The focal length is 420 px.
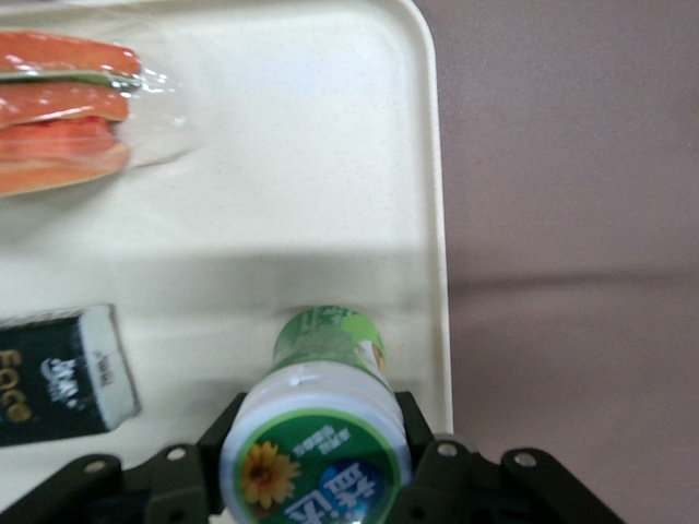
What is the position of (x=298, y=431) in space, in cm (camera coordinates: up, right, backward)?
(-4.5, -1.5, -11.1)

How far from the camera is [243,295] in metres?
0.195

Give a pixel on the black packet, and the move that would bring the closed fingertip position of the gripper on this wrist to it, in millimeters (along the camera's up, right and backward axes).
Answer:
(61, 377), offset (6, -112, -18)

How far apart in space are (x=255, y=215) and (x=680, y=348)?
211mm

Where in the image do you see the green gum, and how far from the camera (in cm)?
(317,420), 11.0 cm

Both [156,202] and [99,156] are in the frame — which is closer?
[99,156]

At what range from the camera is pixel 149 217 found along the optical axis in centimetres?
18.9

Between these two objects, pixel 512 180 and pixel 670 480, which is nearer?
pixel 512 180

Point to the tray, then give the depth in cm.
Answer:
[328,165], 18.5 cm

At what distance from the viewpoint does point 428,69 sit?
176 millimetres

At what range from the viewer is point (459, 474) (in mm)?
96

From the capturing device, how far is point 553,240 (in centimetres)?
19.2

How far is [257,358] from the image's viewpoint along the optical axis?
200 millimetres

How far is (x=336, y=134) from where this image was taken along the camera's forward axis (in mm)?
182

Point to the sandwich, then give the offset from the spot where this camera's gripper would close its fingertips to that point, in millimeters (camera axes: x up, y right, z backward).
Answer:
[78, 108], offset (110, -92, 2)

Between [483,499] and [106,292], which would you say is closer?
[483,499]

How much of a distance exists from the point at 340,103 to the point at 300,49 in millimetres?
27

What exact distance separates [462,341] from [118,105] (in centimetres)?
18.2

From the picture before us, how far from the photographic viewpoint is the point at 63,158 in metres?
0.151

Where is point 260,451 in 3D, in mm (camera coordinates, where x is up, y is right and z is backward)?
(-50, -25, -110)
